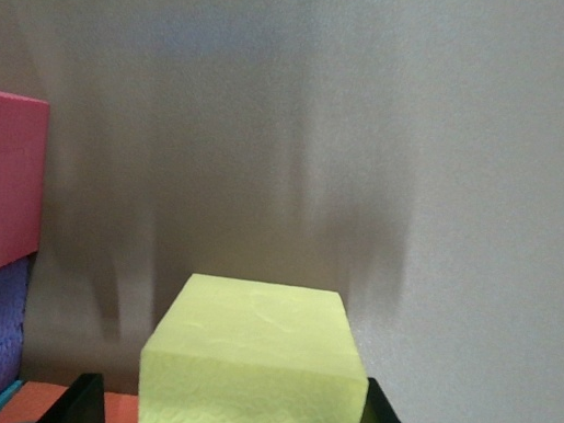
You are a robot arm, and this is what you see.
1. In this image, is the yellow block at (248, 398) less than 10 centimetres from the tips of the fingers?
Yep.
